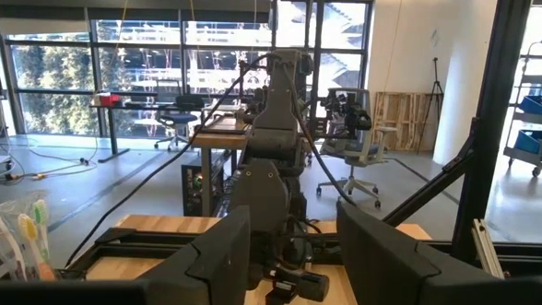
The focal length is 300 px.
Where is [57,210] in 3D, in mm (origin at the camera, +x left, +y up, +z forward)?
(1884, -513, 2588)

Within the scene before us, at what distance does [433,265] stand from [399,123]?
16.737ft

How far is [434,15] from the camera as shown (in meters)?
4.284

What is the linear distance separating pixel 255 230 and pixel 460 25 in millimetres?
4775

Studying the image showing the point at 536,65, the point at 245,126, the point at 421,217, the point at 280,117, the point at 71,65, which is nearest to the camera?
the point at 280,117

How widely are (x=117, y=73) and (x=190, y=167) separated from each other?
287.7 cm

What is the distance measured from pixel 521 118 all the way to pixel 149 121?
4997mm

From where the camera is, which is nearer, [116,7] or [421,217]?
[421,217]

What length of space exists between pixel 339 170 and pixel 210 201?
2.069 meters

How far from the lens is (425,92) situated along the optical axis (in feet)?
14.984

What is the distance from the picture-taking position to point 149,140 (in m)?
4.468

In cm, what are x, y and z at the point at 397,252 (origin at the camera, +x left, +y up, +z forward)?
(-2.9, -2.3, 6.9)

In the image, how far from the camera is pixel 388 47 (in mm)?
4428

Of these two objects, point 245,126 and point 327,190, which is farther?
point 327,190

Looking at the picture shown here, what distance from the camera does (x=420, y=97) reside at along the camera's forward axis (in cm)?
460.2

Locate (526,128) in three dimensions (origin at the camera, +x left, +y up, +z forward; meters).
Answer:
(-3.219, 0.301, 3.742)

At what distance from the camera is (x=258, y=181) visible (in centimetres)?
31.1

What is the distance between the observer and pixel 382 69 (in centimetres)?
453.0

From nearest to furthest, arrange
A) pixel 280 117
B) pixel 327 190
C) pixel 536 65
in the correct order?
pixel 280 117
pixel 327 190
pixel 536 65

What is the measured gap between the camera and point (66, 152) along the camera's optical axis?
4.167 metres

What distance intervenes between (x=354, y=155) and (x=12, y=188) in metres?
3.457

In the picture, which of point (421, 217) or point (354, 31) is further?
point (354, 31)

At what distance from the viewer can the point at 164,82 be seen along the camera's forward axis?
442.4 centimetres
